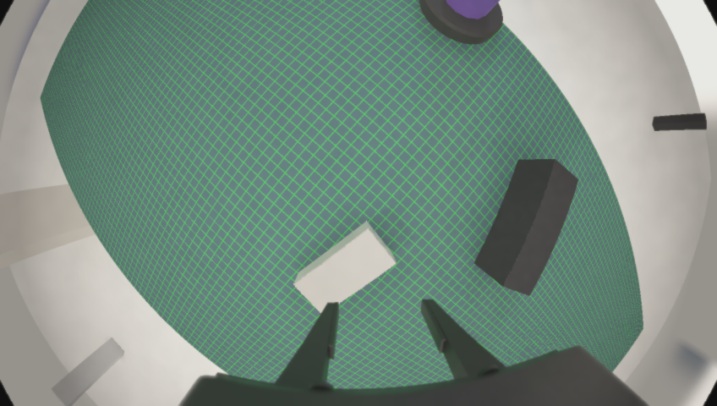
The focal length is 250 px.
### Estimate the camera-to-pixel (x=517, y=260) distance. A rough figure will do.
171 mm

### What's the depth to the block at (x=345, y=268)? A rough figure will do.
197 mm

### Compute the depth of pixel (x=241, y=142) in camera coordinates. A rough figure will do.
208 mm

